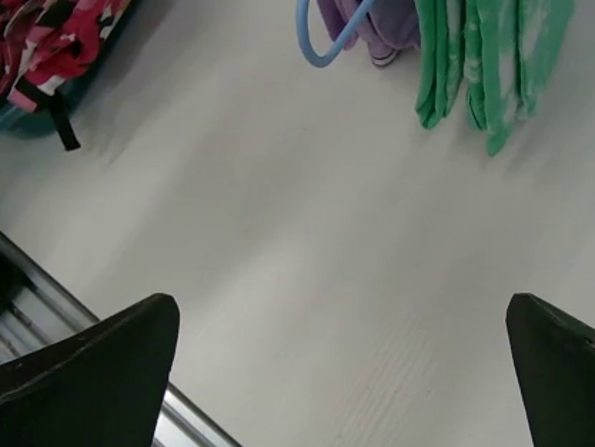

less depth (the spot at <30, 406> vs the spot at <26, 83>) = spot at <30, 406>
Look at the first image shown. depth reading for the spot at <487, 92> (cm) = 34.7
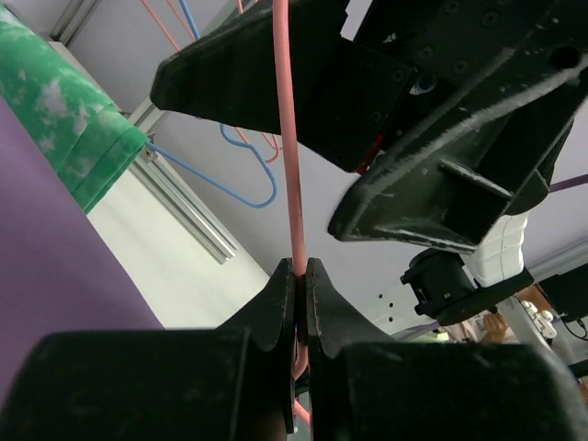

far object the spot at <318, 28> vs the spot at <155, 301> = spot at <155, 301>
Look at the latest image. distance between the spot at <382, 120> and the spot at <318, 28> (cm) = 4.6
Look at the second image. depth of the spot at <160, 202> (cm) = 71.1
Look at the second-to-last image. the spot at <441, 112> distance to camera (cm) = 40.0
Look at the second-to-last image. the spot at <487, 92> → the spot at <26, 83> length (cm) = 44.3
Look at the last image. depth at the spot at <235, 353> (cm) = 3.5
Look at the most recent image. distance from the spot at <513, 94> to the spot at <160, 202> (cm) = 69.8
